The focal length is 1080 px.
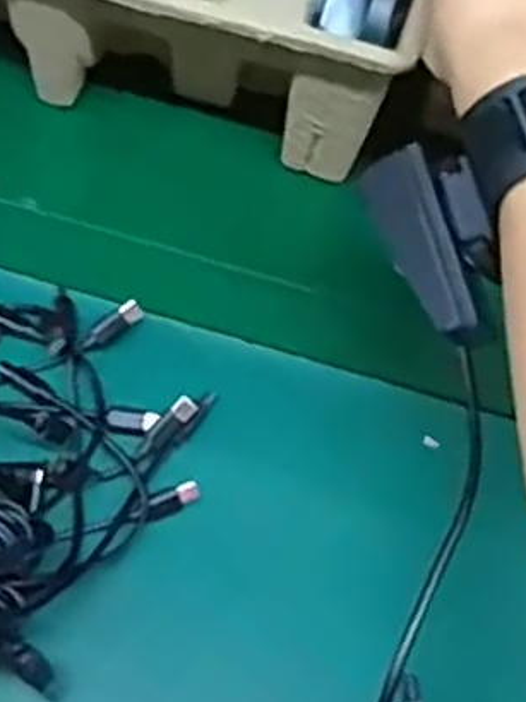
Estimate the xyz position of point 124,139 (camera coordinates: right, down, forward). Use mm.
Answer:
(-73, -112, 556)

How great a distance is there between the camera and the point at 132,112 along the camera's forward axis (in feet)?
1.808

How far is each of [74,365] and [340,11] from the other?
7.38 inches

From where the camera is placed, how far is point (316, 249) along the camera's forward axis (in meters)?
0.580

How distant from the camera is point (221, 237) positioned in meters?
0.580

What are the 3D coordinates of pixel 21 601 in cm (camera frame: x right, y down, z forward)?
(-8.6, 8.8, 38.8)

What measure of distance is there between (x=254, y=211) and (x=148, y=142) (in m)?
0.068

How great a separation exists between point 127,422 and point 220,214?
172 millimetres

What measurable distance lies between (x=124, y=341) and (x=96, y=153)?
0.140 metres

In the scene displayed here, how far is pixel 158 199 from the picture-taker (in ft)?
1.876

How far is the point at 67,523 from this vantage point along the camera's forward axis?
1.387ft

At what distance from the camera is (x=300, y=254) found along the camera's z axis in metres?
0.582

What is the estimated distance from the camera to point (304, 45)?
16.43 inches

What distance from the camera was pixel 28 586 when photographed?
1.305 feet

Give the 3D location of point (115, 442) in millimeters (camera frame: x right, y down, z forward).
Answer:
(-60, 36, 440)

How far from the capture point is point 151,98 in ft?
1.800
